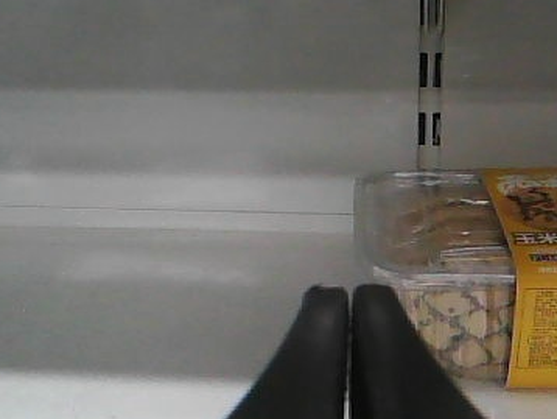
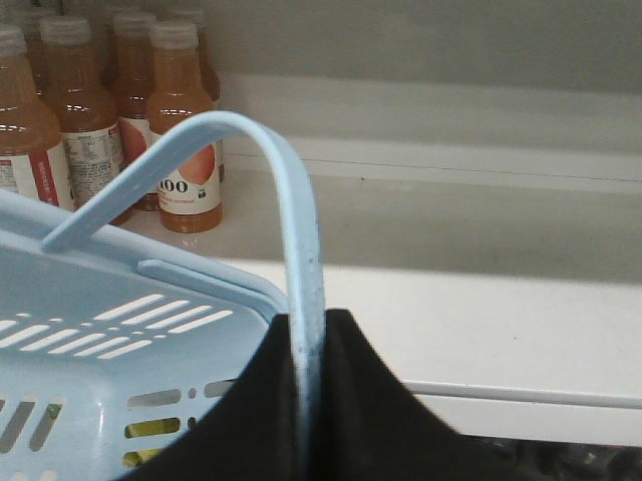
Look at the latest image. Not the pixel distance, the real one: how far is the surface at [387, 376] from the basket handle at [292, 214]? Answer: Approximately 3.8 cm.
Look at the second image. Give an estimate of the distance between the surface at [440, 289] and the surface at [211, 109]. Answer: My estimate is 28.1 cm.
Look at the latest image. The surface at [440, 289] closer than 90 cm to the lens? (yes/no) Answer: Yes.
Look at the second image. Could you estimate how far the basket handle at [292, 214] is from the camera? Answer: Its depth is about 10.6 cm.
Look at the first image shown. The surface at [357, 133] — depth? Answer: I'd say 62.6 cm.
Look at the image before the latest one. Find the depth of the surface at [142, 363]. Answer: Estimated at 52.2 cm.
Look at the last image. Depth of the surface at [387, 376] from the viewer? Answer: About 8.5 cm.
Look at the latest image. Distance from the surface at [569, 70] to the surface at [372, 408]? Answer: 59.8 cm
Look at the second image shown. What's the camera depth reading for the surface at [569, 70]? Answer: I'd say 56.5 cm.
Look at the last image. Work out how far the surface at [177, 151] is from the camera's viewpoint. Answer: Roughly 14.3 cm.
